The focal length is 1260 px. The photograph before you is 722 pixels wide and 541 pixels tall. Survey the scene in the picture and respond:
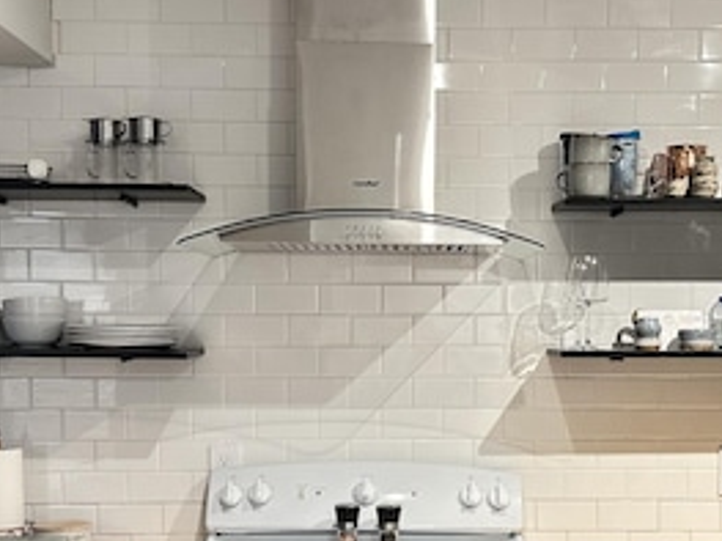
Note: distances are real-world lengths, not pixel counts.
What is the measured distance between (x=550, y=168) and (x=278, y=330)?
0.80 metres

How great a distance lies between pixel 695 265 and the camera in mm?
3146

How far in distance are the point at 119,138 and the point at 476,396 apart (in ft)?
3.52

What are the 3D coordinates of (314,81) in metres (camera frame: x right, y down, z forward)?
(-0.10, -0.43, 2.96)

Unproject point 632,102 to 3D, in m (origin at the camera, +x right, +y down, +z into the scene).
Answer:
(0.69, -0.42, 3.19)

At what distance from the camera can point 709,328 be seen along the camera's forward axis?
9.90 ft

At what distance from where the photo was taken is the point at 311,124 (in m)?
2.95

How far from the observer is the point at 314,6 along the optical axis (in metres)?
2.98

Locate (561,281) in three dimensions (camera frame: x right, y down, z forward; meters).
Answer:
(0.51, 0.03, 3.16)

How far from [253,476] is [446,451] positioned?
0.48 meters

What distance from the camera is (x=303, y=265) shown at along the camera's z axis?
3.19m

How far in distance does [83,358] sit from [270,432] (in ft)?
1.60

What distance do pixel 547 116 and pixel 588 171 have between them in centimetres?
26

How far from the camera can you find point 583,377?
3147mm

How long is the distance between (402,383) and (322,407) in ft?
0.69

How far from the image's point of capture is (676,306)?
312 cm

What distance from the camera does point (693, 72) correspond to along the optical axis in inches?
125

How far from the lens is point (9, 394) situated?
10.5 ft
